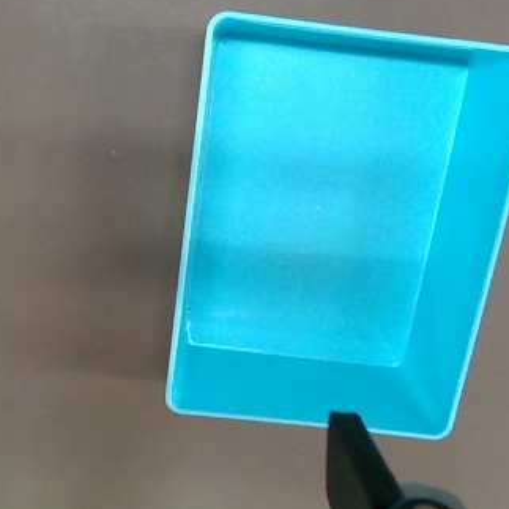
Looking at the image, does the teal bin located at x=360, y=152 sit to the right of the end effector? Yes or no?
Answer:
yes
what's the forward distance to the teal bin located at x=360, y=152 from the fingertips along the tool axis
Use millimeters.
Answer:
about 391 millimeters
